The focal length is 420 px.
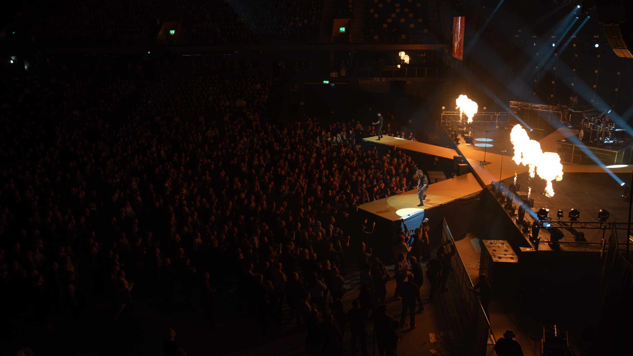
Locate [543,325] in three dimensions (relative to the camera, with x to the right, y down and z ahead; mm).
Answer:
(4659, 3033, 8508)

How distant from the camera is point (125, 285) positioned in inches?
287

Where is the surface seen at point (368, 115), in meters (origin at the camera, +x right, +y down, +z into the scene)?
(3.10, -3.70, 24.72)

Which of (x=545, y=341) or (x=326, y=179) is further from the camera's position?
(x=326, y=179)

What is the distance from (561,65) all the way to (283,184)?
62.2ft

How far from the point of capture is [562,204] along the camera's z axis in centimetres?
1162

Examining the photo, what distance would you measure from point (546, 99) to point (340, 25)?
1352 cm

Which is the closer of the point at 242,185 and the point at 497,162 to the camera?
the point at 242,185

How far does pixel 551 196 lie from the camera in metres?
12.2

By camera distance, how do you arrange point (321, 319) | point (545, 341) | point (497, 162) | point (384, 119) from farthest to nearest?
point (384, 119) → point (497, 162) → point (321, 319) → point (545, 341)

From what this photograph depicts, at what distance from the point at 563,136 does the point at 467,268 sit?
10.1 m

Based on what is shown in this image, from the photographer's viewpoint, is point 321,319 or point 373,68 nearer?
point 321,319

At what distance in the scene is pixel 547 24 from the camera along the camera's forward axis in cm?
2259

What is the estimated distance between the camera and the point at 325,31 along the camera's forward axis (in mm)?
27594

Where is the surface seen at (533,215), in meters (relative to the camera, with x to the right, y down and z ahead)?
(5.62, 0.98, 10.77)

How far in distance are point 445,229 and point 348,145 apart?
243 inches

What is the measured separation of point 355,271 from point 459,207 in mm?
4312

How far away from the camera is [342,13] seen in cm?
2820

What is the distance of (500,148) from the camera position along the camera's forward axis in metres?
18.2

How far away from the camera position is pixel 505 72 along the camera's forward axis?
2620 centimetres

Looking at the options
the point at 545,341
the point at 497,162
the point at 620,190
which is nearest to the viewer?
the point at 545,341

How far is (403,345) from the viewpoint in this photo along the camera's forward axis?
7488mm

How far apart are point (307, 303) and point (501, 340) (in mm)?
3026
